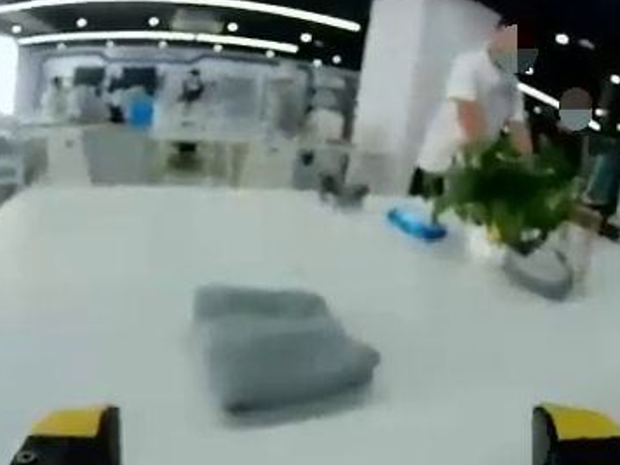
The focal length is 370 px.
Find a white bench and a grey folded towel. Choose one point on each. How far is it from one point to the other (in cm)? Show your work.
White bench: pixel (14, 321), depth ≈ 37.7 cm
Grey folded towel: pixel (272, 349), depth ≈ 39.5 cm
Difference across the image ≈ 37.3 cm
Depth difference = 39.5 − 37.7 = 1.8 cm
Straight-line distance = √(difference across the image² + depth difference²) = √(37.3² + 1.8²) = 37.3 cm
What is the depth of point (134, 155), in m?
1.575
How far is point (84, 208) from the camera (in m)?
0.862
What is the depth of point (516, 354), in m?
0.492
